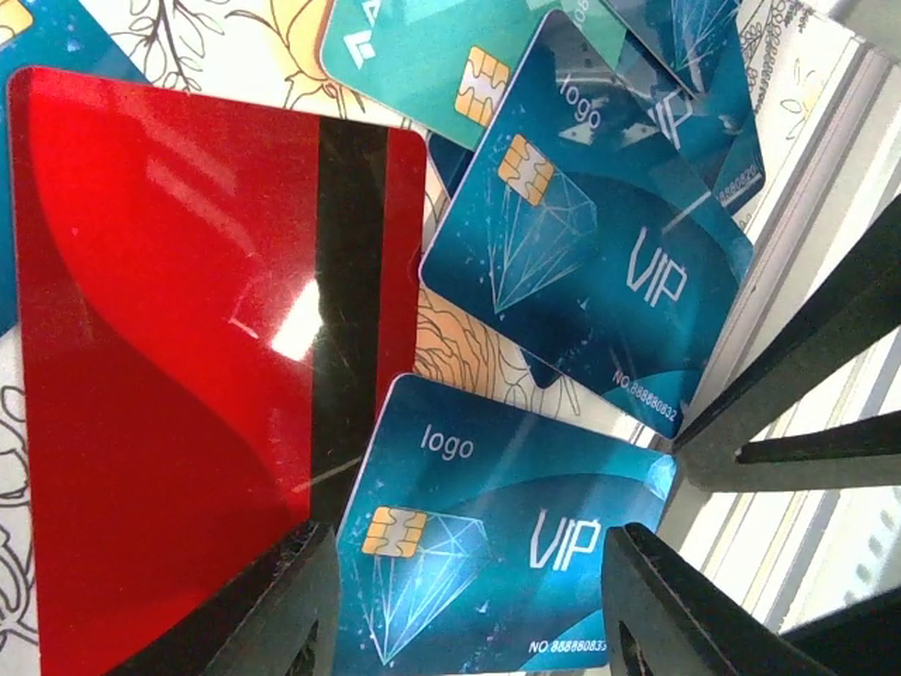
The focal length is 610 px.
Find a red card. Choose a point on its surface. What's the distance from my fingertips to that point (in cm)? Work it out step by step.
Where the fingertips would meet: at (472, 556), depth ≈ 9.5 cm
Red card: at (218, 214), depth ≈ 8.1 cm
Ahead = object depth - fingertip depth = 8.1 - 9.5 = -1.4 cm
Right of the fingertips ≈ -3.4 cm
Down from the fingertips ≈ -5.1 cm
Distance = sqrt(ahead^2 + right^2 + down^2) = sqrt((-1.4)^2 + (-3.4)^2 + (-5.1)^2) = 6.3 cm
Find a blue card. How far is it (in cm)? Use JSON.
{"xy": [587, 254], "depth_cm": 11.9}
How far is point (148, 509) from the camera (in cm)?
8.2
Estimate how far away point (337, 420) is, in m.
0.096
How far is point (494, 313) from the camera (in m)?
0.108
